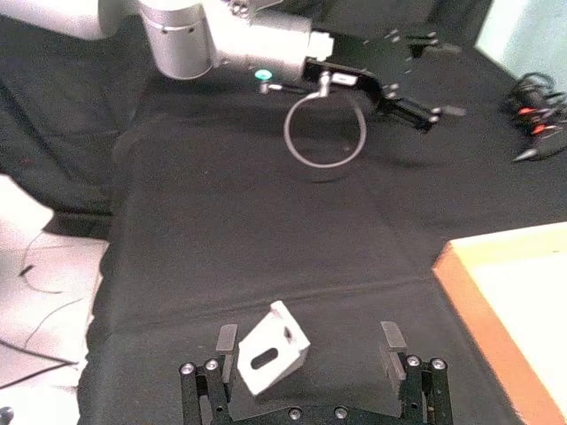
<question>depth of point 368,260
In inches, please. Format: JSON</question>
<answer>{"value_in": 12.1}</answer>
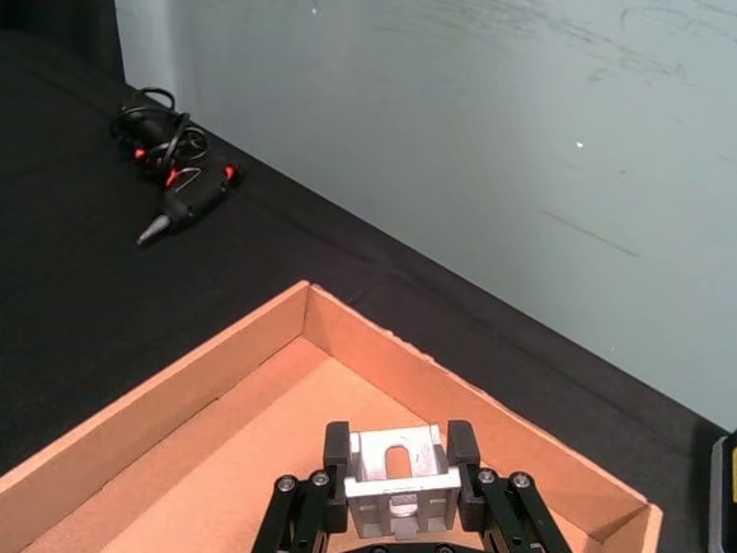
<question>depth of point 165,270
In inches, please. Format: JSON</question>
<answer>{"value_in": 12.7}</answer>
